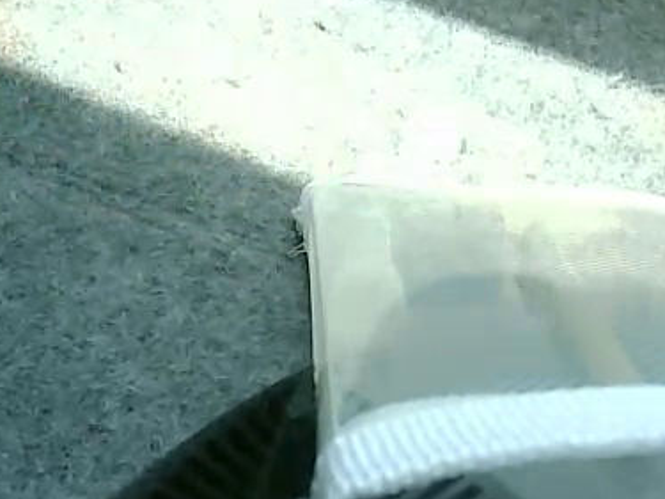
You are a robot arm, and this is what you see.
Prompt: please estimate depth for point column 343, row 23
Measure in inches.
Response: 12.3

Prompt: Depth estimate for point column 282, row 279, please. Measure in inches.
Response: 11.2

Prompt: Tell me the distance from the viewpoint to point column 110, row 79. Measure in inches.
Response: 12.0

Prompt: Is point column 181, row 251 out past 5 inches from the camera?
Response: yes

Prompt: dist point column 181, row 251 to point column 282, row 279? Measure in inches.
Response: 1.5

